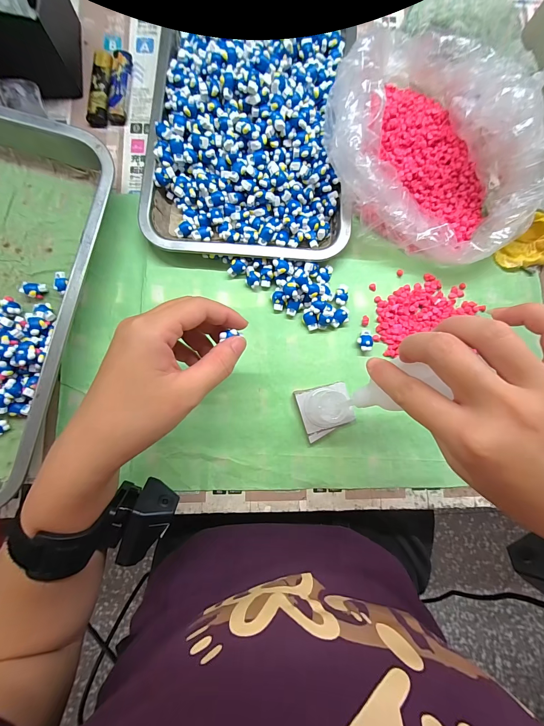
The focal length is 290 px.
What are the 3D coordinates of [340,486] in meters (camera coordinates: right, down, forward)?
(0.065, 0.117, 0.279)

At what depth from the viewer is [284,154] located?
0.297 meters

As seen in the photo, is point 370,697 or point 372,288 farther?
point 372,288

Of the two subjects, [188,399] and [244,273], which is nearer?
[188,399]

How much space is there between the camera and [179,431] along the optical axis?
0.926ft

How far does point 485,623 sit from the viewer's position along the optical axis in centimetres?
90.1

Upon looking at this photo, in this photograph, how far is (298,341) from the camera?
299mm

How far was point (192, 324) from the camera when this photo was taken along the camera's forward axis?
190 mm

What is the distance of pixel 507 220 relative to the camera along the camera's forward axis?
28.2 cm

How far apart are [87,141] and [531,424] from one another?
39.5 cm

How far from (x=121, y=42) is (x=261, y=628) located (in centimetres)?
55.4

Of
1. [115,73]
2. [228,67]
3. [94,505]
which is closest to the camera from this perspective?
[94,505]

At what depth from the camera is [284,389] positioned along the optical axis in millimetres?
292

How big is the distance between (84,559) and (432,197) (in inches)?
17.16

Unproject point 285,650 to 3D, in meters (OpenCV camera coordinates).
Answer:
(0.006, 0.137, 0.140)

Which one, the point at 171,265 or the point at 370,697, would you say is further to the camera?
the point at 171,265

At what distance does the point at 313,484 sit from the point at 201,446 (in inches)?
4.39

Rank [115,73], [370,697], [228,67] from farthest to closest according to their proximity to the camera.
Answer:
1. [115,73]
2. [228,67]
3. [370,697]

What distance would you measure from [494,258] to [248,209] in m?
0.271

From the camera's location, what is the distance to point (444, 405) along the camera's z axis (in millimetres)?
157

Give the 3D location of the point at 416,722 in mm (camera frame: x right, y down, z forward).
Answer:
(62, 155, 127)

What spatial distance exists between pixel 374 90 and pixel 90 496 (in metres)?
0.370

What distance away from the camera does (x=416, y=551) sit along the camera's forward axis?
14.59 inches
